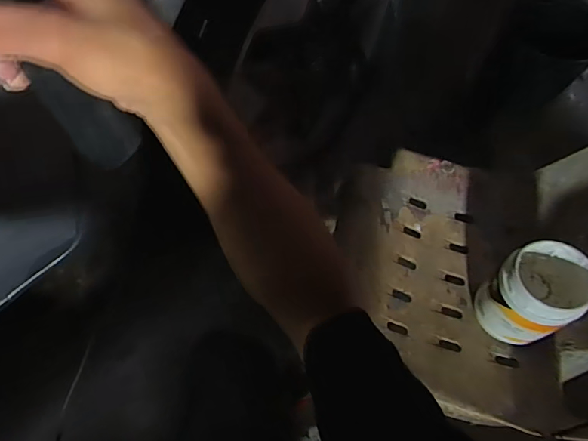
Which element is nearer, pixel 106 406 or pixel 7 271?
pixel 7 271

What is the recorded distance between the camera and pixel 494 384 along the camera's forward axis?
0.607 meters

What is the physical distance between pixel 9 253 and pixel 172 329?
418 mm

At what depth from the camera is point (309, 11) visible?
77.4 cm

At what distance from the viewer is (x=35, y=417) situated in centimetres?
86.9

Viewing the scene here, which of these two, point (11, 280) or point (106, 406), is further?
point (106, 406)

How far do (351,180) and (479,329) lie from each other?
0.279m

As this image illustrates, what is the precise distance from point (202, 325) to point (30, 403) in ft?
1.241

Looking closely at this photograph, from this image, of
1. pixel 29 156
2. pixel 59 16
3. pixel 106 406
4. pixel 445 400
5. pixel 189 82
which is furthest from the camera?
pixel 106 406

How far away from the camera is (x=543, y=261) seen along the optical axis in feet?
2.010

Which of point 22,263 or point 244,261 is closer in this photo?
point 244,261

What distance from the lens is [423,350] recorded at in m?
0.632

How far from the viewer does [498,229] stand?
0.808 metres

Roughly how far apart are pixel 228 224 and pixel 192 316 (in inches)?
26.14

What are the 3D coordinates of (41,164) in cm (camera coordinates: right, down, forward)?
(-28.3, -6.2, 48.6)

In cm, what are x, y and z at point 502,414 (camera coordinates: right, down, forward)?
(25.5, 23.8, 57.9)

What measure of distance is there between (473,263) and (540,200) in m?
0.158

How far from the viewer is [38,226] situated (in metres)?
0.591

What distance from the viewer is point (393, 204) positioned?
0.710 m

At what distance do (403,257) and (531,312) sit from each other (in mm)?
187

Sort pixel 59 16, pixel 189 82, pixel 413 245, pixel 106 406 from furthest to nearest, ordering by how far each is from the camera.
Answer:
1. pixel 106 406
2. pixel 413 245
3. pixel 189 82
4. pixel 59 16

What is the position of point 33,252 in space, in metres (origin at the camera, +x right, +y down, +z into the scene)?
(-0.374, 0.046, 0.623)

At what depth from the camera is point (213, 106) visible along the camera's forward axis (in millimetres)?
261
